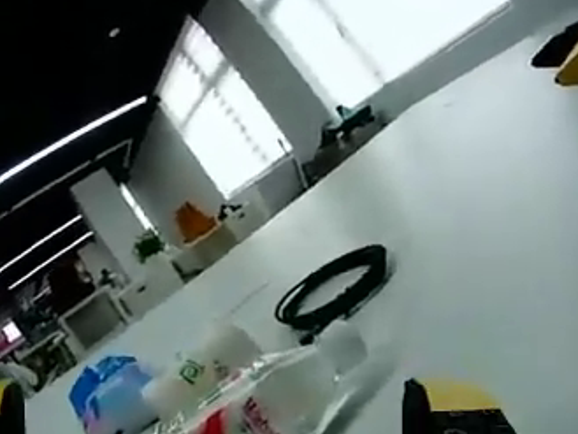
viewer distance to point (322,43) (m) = 3.0
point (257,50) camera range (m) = 3.5
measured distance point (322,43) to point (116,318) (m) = 3.0
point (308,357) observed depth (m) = 0.2
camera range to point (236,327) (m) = 0.3
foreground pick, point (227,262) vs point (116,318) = point (227,262)
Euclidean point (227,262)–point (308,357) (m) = 0.9
